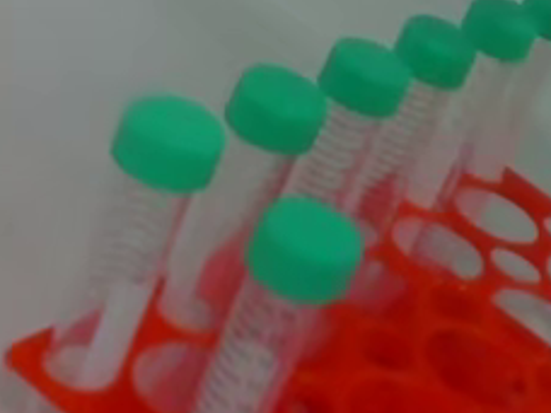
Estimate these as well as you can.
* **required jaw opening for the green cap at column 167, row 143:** 21 mm
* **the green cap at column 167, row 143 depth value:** 291 mm
